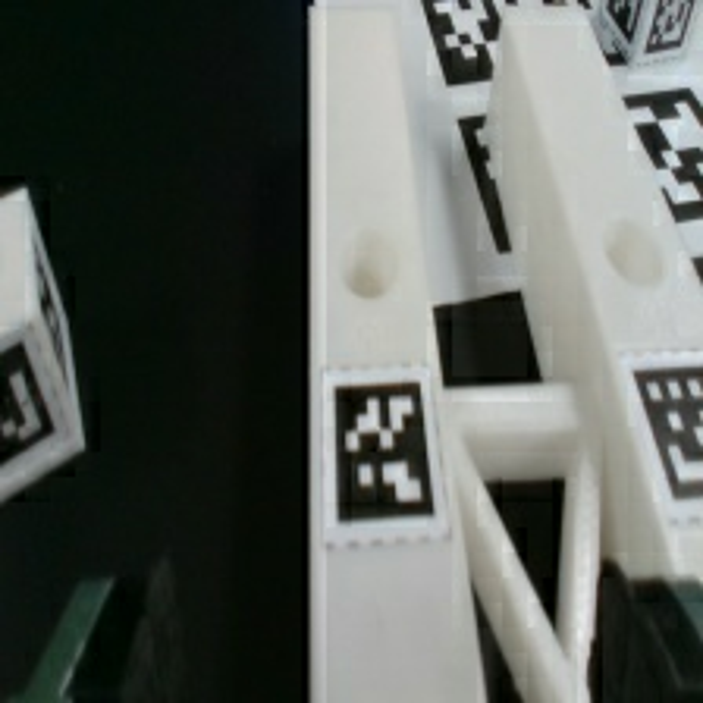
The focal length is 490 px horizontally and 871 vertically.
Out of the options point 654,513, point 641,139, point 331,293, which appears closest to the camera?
point 654,513

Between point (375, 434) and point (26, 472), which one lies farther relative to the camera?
point (26, 472)

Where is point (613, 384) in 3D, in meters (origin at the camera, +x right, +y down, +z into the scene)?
(0.060, 0.005, 0.115)

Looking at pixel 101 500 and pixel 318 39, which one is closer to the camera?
pixel 101 500

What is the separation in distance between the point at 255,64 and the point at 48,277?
4.18 inches

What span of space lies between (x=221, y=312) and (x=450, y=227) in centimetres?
8.2

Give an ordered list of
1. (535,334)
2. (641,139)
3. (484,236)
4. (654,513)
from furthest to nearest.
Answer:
(641,139) → (484,236) → (535,334) → (654,513)

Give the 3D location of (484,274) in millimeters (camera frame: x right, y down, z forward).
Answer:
(44, -14, 171)

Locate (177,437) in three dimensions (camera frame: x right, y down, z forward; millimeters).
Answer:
(-51, 15, 141)

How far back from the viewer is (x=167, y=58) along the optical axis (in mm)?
218

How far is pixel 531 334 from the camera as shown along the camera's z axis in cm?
15.9

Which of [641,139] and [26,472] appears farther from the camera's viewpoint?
[641,139]

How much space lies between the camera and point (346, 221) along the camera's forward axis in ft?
0.436

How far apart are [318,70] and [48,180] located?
4.13 inches

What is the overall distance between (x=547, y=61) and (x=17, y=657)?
179 mm

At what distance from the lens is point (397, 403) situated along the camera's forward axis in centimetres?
11.0

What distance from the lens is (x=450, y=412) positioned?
11.8cm

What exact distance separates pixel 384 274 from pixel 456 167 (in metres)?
0.075

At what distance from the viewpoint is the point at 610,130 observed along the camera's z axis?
0.152 meters

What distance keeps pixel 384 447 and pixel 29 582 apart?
9.1cm

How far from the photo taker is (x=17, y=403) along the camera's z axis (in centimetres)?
12.4

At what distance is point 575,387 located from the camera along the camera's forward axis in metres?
0.124

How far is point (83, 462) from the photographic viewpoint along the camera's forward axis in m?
0.137
